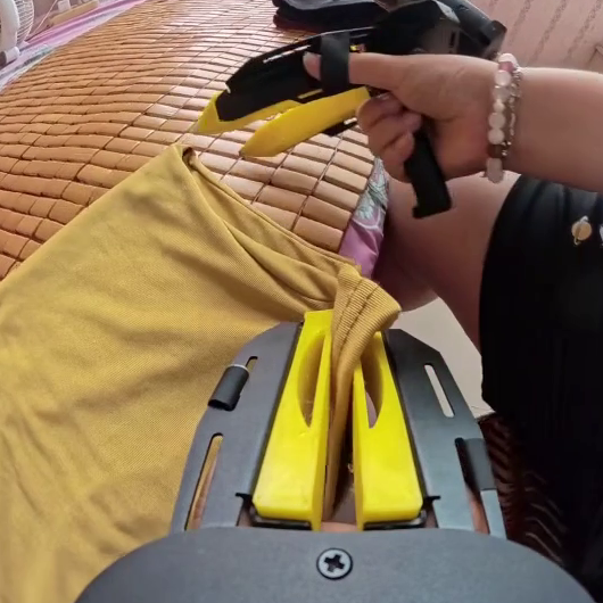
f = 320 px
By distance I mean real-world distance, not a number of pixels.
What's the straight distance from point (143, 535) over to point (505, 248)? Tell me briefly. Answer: Around 313 mm.
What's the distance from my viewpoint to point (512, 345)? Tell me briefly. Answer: Roughly 205 mm.
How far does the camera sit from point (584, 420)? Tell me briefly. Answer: Depth: 146 mm.
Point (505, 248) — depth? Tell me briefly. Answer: Looks like 203 mm.
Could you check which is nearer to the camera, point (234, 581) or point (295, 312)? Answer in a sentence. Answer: Point (234, 581) is in front.
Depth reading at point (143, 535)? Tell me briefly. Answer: Looks like 153 mm.
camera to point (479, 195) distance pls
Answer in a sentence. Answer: The depth is 230 mm.
